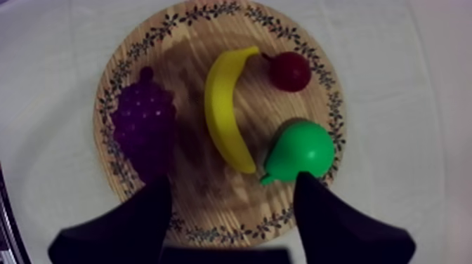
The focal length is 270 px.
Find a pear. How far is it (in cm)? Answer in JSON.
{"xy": [302, 151], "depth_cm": 27.6}
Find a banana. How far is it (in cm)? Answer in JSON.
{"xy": [225, 105], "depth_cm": 28.0}
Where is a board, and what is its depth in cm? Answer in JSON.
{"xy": [190, 62], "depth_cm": 30.6}
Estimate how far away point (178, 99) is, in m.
0.303
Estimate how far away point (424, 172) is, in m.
0.386
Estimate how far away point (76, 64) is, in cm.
27.3
